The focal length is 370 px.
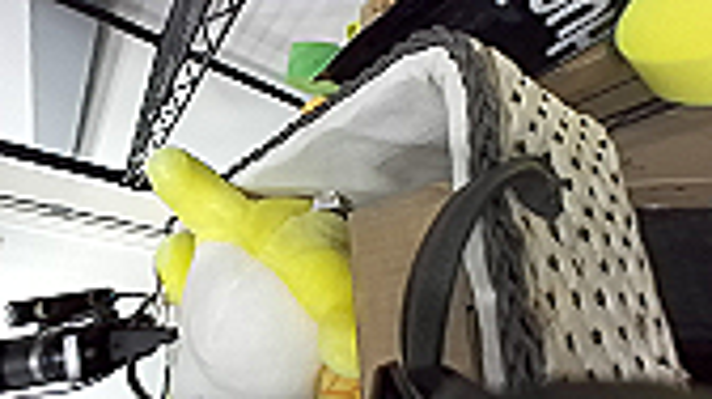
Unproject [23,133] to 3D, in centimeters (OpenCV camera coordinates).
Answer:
(-104.0, -22.3, 118.4)

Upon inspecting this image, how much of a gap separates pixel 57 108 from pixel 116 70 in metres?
0.27

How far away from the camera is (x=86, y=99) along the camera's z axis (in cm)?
101.0

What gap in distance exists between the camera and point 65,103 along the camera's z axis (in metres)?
1.01

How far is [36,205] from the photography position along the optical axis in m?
2.18

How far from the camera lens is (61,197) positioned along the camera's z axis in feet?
7.05

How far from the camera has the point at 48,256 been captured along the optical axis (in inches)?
86.99

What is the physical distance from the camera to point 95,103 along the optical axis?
1032mm

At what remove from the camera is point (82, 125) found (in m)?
1.13

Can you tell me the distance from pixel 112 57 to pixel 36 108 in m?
0.37

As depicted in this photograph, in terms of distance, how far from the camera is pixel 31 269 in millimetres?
2167

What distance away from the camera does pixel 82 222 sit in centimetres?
228.3

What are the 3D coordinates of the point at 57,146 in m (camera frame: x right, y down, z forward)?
(-0.953, -0.186, 1.214)

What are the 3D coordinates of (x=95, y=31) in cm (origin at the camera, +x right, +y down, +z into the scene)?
(-52.7, -36.0, 77.3)
